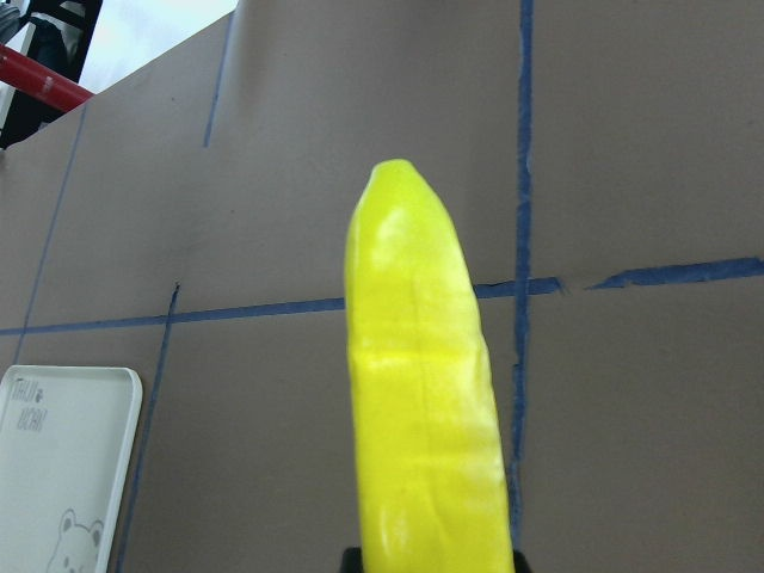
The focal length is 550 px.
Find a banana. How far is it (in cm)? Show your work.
Location: (419, 394)
Endpoints: (350, 374), (489, 362)
Size in pixels = sqrt((489 - 350)**2 + (374 - 362)**2) = 140 px
Actual size ~ 3.2 cm
Depth = focal length * actual size / size in pixels = 550 * 3.2 / 140 = 12.6 cm
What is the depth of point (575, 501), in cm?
29.8
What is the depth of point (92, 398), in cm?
59.6
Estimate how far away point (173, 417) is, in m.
0.512
